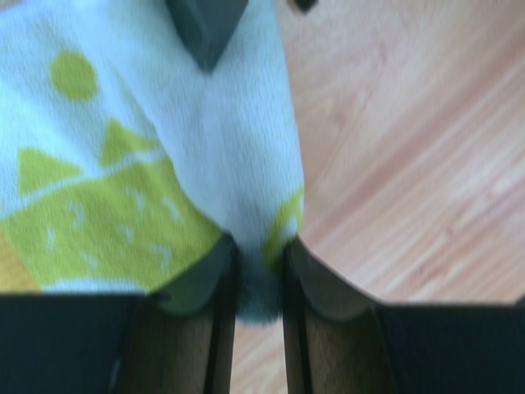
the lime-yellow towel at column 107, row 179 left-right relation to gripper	left
